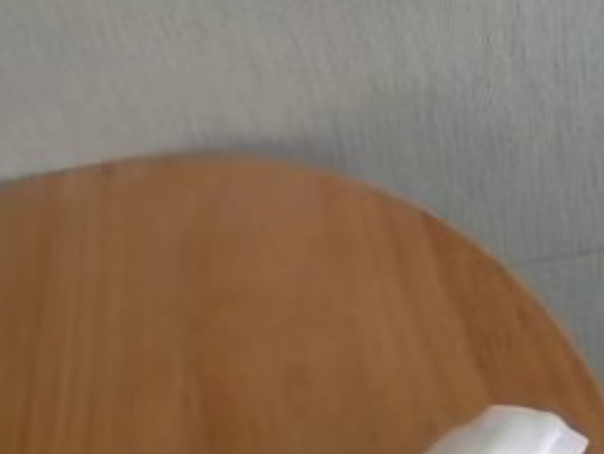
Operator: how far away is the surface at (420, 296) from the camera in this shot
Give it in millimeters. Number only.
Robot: 395
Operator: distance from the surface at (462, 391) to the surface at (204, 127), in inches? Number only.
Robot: 10.2
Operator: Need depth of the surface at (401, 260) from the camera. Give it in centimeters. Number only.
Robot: 41.7
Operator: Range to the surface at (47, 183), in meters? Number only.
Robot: 0.567
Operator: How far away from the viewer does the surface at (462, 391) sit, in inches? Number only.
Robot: 13.6
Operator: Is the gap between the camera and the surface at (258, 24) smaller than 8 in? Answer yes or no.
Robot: no
